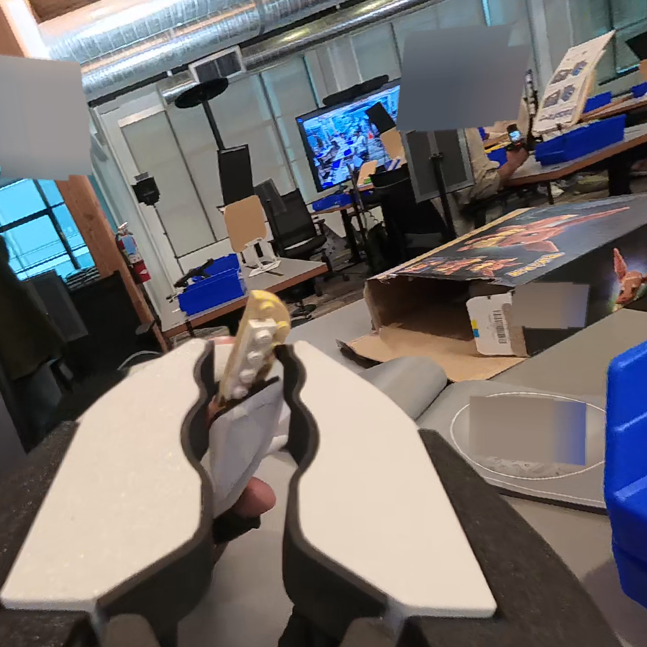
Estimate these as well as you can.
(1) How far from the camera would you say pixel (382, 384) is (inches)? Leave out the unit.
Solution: 17.5
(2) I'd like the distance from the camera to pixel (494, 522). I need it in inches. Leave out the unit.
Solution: 3.1
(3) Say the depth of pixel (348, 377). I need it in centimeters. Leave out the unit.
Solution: 11.2
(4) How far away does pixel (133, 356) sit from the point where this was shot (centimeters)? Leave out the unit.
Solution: 252.2
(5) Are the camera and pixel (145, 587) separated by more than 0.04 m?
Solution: yes
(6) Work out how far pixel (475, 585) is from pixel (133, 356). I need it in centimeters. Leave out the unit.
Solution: 270.4
